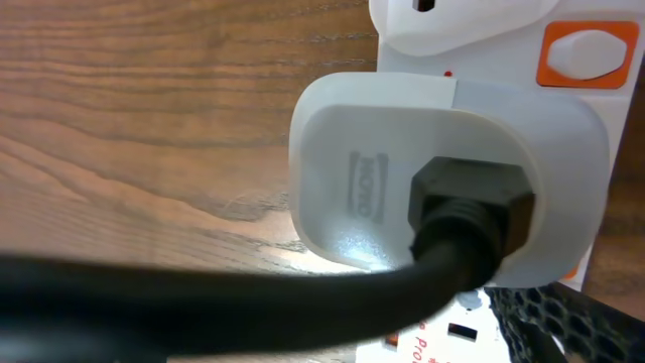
On which side, left or right, of the fingers is the orange switch seen at <576, 39>? -> Right
how to center the jaws on the white adapter? left or right, up or down, how much -> 3.7 cm right; 5.7 cm up
What is the up/down distance the TCP must travel in the tool frame to align with the orange switch seen at <576, 39>? -> 6.9 cm up
